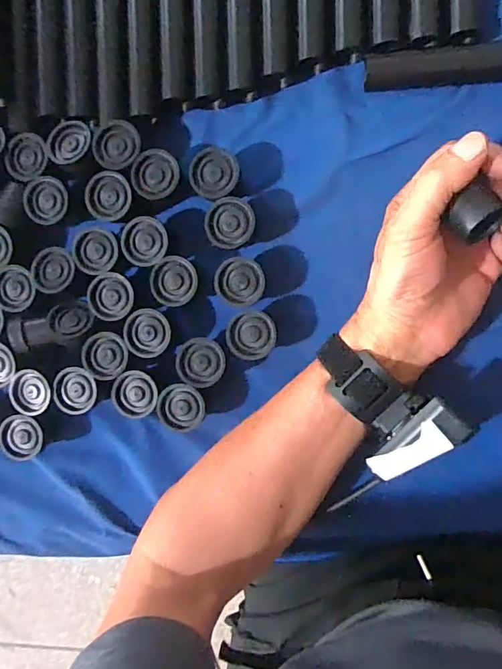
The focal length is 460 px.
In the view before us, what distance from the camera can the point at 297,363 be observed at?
0.352 meters

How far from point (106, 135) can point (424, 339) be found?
0.863 ft

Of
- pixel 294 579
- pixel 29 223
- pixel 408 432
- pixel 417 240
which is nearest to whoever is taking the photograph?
pixel 417 240

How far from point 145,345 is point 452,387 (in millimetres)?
224

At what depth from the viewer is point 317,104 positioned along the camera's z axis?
341 millimetres

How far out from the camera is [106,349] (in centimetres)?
34.2

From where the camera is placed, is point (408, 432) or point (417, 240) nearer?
point (417, 240)

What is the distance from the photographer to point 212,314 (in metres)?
0.362

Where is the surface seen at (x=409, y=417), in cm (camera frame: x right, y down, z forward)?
(10.1, 5.3, 29.5)

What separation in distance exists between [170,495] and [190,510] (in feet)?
0.069

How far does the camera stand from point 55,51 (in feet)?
1.174

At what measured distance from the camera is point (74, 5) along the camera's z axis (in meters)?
0.356

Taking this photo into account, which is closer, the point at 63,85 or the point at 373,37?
the point at 373,37

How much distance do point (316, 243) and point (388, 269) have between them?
0.291 ft

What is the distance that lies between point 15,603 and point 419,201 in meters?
1.386

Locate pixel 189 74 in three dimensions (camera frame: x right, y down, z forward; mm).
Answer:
(-45, -192, 341)

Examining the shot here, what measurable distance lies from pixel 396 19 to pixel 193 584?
1.299 ft

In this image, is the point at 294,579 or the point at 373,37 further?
the point at 294,579

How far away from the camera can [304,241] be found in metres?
0.349

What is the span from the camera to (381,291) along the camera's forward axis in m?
0.280

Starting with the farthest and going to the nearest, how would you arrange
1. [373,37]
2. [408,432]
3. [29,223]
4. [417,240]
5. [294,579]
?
[294,579] → [29,223] → [373,37] → [408,432] → [417,240]

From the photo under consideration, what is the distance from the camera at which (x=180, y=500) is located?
0.310 meters

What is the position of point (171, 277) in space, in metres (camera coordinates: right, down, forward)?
(-0.058, -0.042, 0.337)
